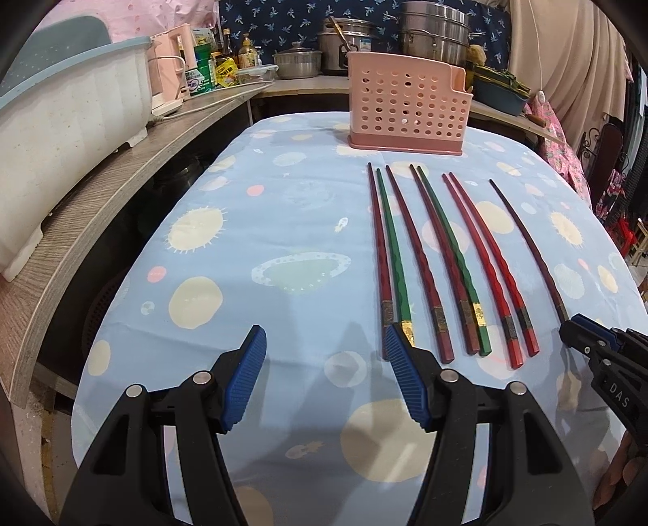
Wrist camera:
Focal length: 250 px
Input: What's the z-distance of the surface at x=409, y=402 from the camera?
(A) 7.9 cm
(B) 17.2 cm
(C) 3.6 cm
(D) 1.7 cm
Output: A
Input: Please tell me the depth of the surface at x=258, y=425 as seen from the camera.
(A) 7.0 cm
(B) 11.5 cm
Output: B
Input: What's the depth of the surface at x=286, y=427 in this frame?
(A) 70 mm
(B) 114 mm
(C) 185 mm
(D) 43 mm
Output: B
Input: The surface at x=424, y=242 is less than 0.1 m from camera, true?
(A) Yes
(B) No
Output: B
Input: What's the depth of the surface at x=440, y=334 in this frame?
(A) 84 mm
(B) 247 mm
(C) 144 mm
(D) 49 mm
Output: C
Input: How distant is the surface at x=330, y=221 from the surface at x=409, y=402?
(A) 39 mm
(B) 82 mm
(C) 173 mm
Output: C
